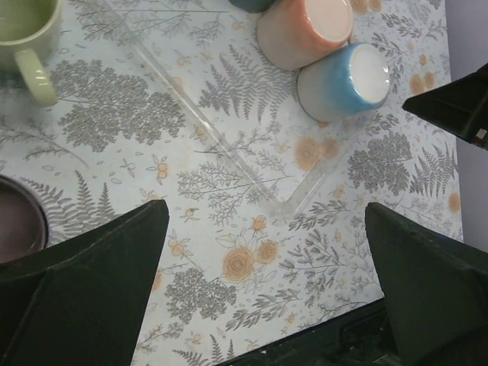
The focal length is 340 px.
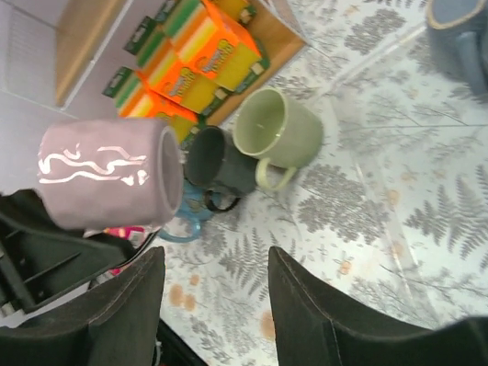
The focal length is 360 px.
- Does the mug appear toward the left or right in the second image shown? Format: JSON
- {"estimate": "left"}
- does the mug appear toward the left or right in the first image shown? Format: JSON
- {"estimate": "right"}
